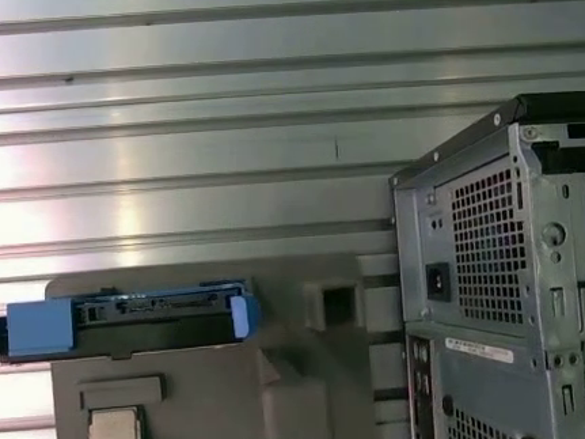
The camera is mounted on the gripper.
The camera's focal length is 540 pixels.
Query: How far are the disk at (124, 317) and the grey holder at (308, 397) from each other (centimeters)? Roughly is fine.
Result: About 19 cm, straight-line.
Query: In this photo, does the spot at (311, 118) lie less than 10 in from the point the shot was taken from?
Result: No.
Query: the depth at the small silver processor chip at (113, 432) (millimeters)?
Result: Maybe 336 mm.
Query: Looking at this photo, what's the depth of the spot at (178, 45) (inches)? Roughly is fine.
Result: Estimated at 15 in.
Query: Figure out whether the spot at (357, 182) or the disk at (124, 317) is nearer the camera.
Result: The disk at (124, 317) sits closer.
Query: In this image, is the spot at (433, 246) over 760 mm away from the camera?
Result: No.
